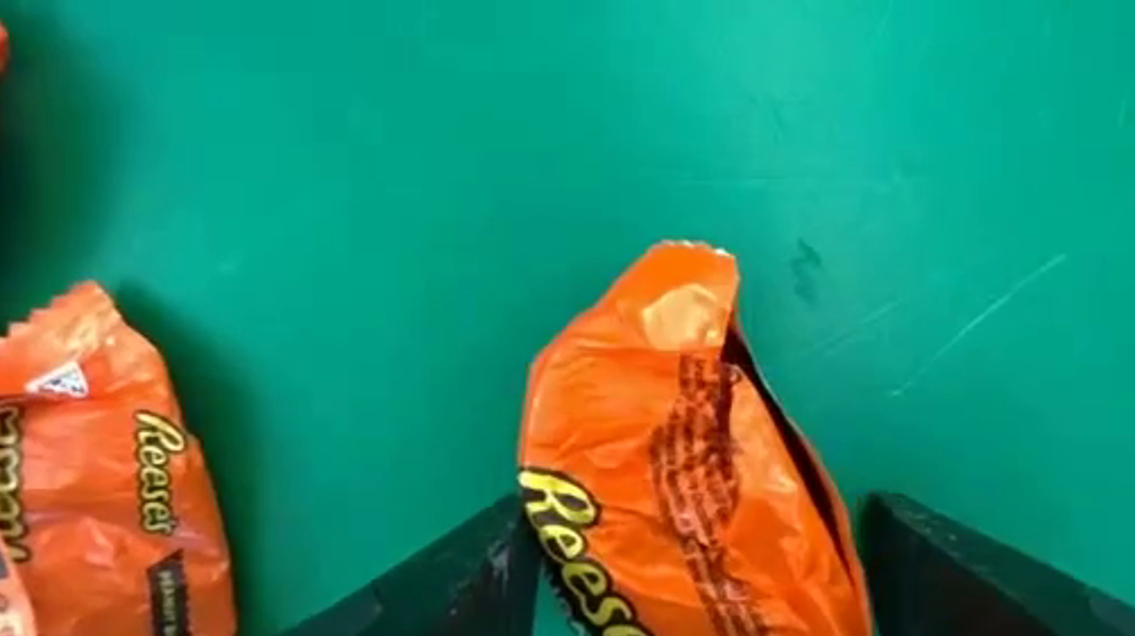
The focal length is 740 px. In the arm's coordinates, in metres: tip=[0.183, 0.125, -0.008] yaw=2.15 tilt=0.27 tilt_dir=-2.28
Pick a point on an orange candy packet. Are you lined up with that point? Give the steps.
Orange candy packet: pixel (680, 499)
Going straight down, the gripper lands at: (709, 530)
Error right in the picture ~ -0.003 m
Error up in the picture ~ 0.009 m
Picture right, in the arm's axes = (cos(yaw), sin(yaw)) = (cos(2.15), sin(2.15)) = (-0.547, 0.837)
Picture up, in the arm's axes = (-sin(yaw), cos(yaw)) = (-0.837, -0.547)
Move = error right * picture right + error up * picture up = -0.003 * (-0.547, 0.837) + 0.009 * (-0.837, -0.547) = (-0.006, -0.007) m
Target = tip + move = (0.183, 0.125) + (-0.006, -0.007) = (0.177, 0.118) m
Distance to move = sqrt((-0.006)**2 + (-0.007)**2) = 0.009 m
Lined up (within 0.02 m)? 0.009 < 0.02, so yes
